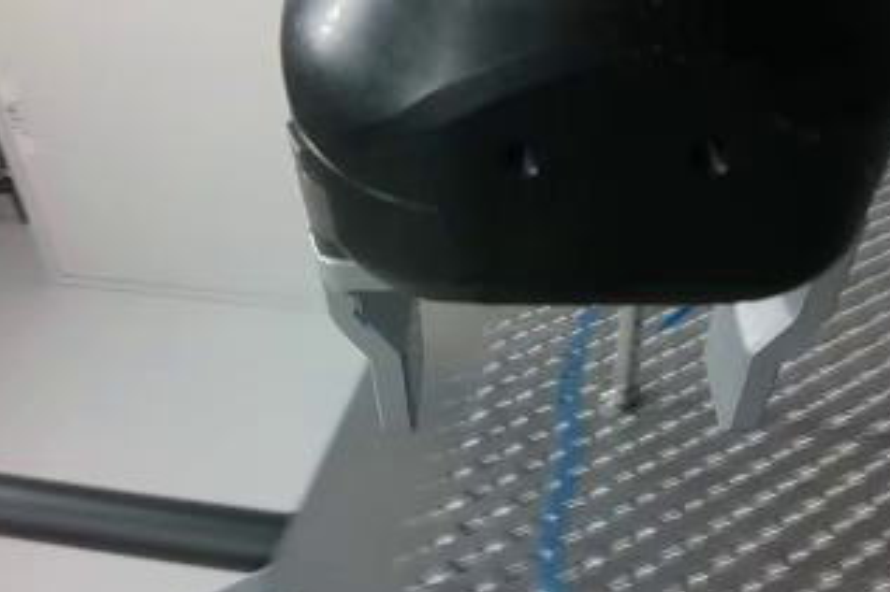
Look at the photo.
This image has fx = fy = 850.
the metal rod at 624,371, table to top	0.052 m
